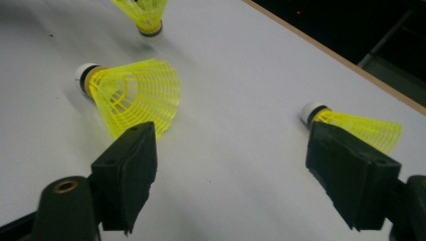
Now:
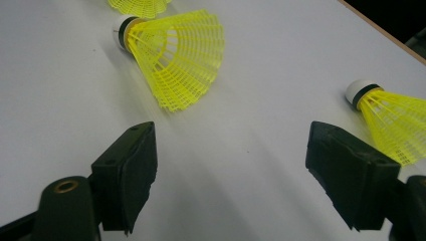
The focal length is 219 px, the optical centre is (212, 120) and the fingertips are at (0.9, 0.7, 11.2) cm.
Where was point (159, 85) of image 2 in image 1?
[121, 126]
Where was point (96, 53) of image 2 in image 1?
[59, 100]
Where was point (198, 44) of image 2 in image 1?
[156, 86]
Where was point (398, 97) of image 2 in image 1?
[342, 116]
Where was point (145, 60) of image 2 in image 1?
[107, 104]
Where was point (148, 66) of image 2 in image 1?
[110, 109]
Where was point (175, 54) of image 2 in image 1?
[136, 96]
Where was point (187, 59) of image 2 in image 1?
[148, 100]
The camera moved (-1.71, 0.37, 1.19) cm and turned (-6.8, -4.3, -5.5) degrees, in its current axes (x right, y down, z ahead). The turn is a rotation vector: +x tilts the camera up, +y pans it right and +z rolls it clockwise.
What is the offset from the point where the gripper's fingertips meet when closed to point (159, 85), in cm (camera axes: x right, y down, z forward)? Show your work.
In image 1: (121, 126)
Lens distortion: small
With the camera's turn undone = (121, 126) rotated by (6.8, 4.3, 5.5) degrees = (140, 92)
Shift in x = 140 - 159 = -19 px
Pixels from centre = 140 - 212 = -72 px
Depth = (focal length * move right - pixels from centre * move ahead) / shift = (219 * (-1.71) - (-72) * 1.19) / (-19) = (-374.49 - (-85.68)) / (-19) = -288.81 / (-19) = 15.2 cm
Right of the camera = (x - centre x) * depth / focal length = (159 - 212) * 15.2 / 219 = -3.7 cm
Down from the camera = (y - centre y) * depth / focal length = (85 - 120) * 15.2 / 219 = -2.4 cm
Offset = (right, down, depth) - fingertips = (-3.7, -2.4, 15.2) - (0.9, 0.7, 11.2) = (-4.6, -3.1, 4.0) cm
Would closing now pinch that exact spot? no
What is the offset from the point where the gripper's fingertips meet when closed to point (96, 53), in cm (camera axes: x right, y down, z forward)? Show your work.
In image 1: (59, 100)
Lens distortion: small
With the camera's turn undone = (59, 100) rotated by (6.8, 4.3, 5.5) degrees = (83, 61)
Shift in x = 83 - 96 = -13 px
Pixels from centre = 83 - 212 = -129 px
Depth = (focal length * move right - pixels from centre * move ahead) / shift = (219 * (-1.71) - (-129) * 1.19) / (-13) = (-374.49 - (-153.51)) / (-13) = -220.98 / (-13) = 17.0 cm
Right of the camera = (x - centre x) * depth / focal length = (96 - 212) * 17.0 / 219 = -9.0 cm
Down from the camera = (y - centre y) * depth / focal length = (53 - 120) * 17.0 / 219 = -5.2 cm
Offset = (right, down, depth) - fingertips = (-9.0, -5.2, 17.0) - (0.9, 0.7, 11.2) = (-9.9, -5.9, 5.8) cm
Would closing now pinch that exact spot? no
